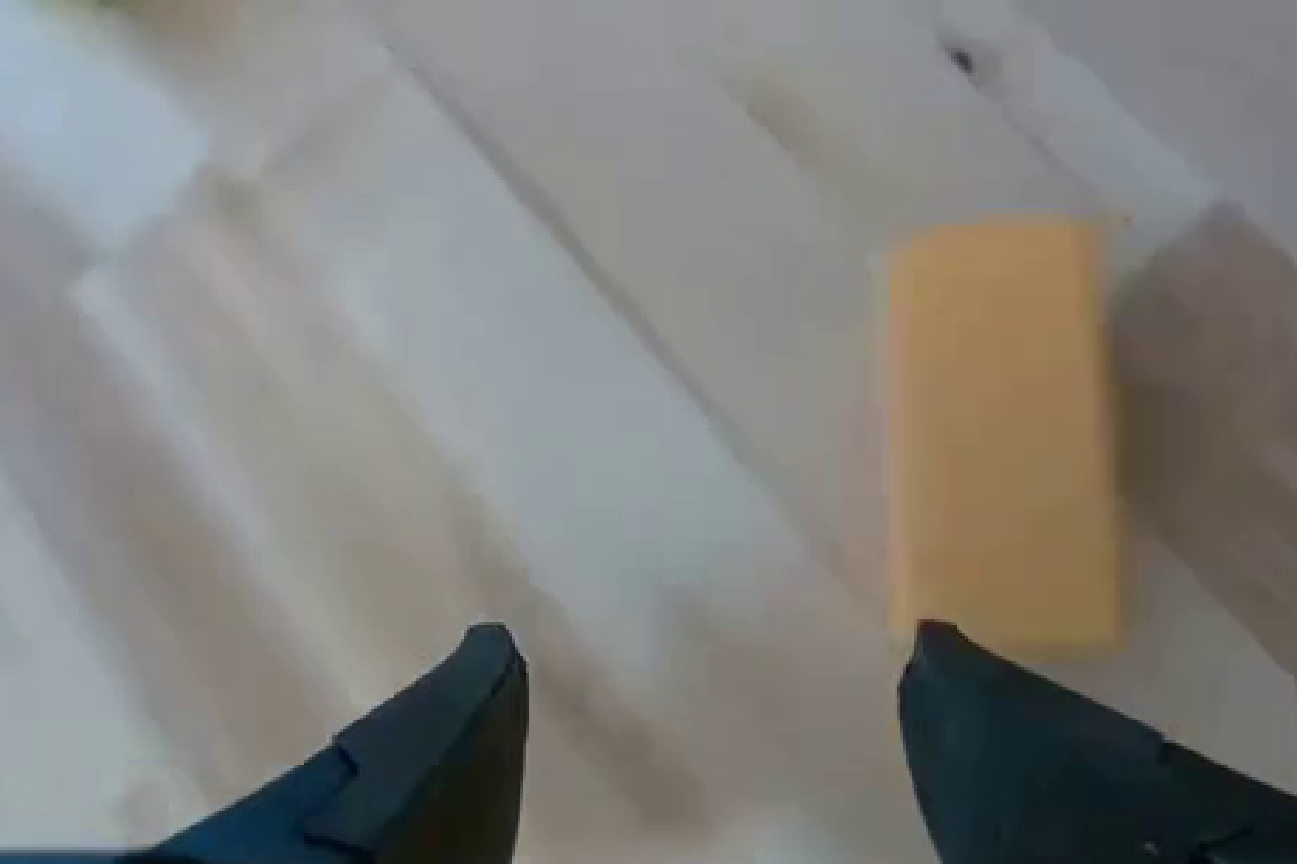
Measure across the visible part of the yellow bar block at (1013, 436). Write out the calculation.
Physical span ≈ 3.1 cm
Opposite edges: (889, 439), (1111, 434)
Apparent span = √((1111 - 889)² + (439 - 434)²) = 222 px
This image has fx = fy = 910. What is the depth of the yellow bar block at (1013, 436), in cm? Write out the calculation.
Depth = focal length × physical span / apparent span = 910 × 3.1 / 222 = 12.7 cm
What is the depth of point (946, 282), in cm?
13.6
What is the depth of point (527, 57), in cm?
18.5
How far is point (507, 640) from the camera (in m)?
0.102
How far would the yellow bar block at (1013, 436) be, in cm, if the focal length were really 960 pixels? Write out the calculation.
Depth = focal length × physical span / apparent span = 960 × 3.1 / 222 = 13.4 cm
